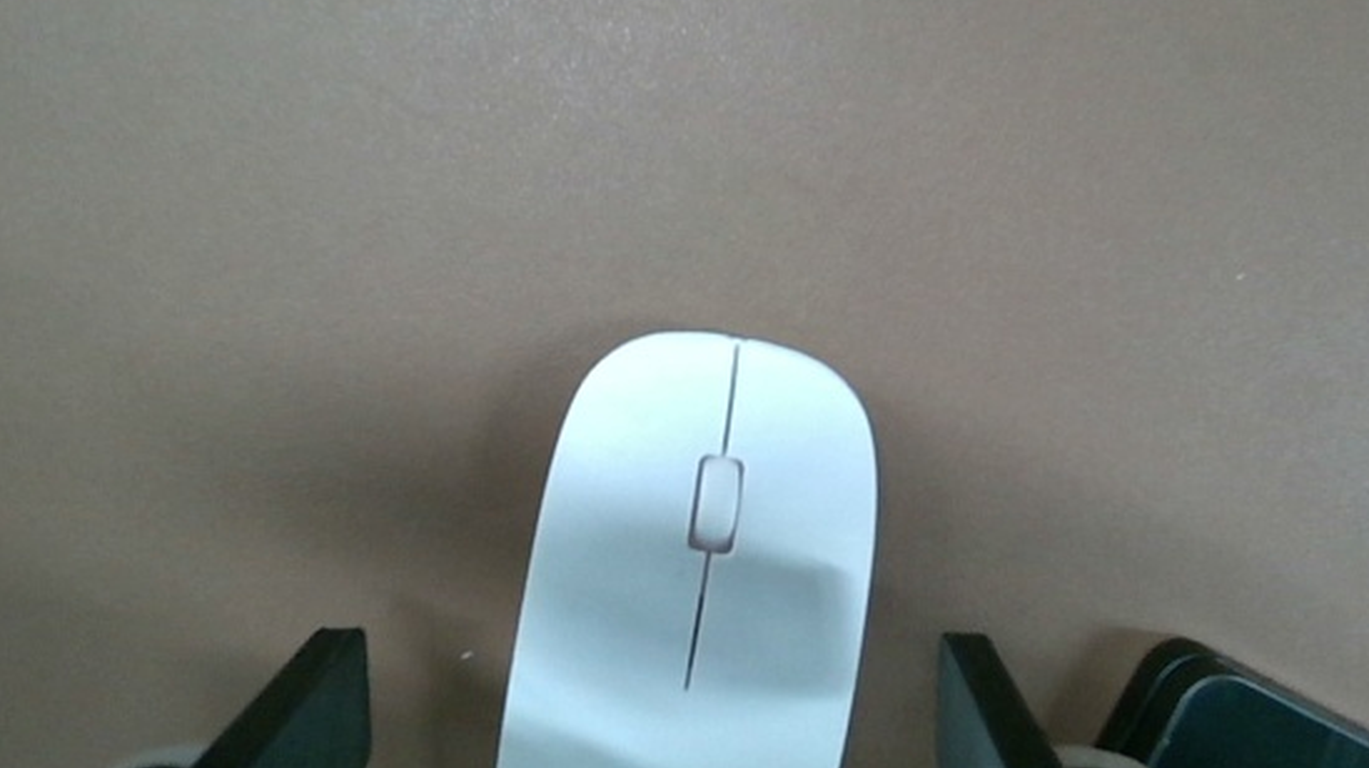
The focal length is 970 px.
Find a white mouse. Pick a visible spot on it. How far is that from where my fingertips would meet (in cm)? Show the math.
Where the fingertips would meet: at (655, 655), depth ≈ 16.4 cm
White mouse: at (689, 642), depth ≈ 16.7 cm
Forward = object depth − fingertip depth = 16.7 − 16.4 = 0.3 cm
Right of the fingertips ≈ 0.6 cm
Down from the fingertips ≈ -0.1 cm
Straight-line distance = √(forward² + right² + down²) = √(0.3² + 0.6² + (-0.1)²) = 0.7 cm
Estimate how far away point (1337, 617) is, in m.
0.192
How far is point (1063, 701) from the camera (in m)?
0.190
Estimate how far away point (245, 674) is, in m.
0.179
